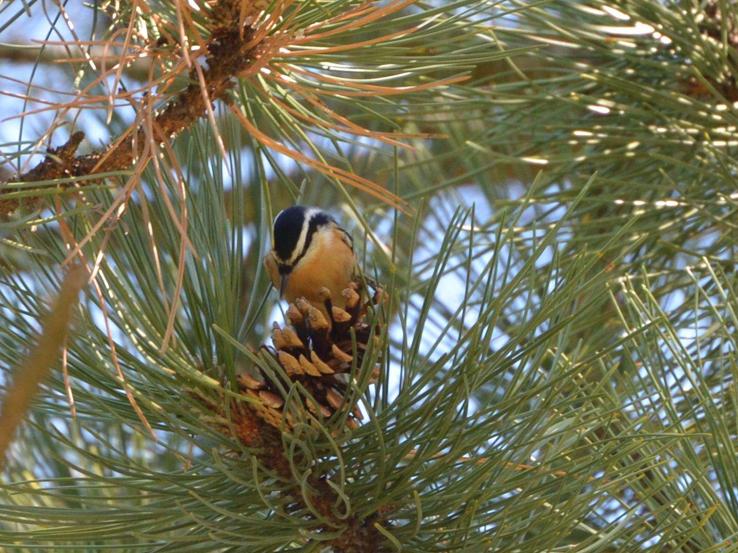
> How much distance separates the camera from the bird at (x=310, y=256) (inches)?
26.4 in
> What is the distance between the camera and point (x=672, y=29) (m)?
0.677 m
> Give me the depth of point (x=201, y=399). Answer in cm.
52.5 cm
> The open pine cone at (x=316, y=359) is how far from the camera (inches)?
20.5 in
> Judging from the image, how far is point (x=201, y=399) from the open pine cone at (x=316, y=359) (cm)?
4.3 cm
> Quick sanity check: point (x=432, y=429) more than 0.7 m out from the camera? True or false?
false
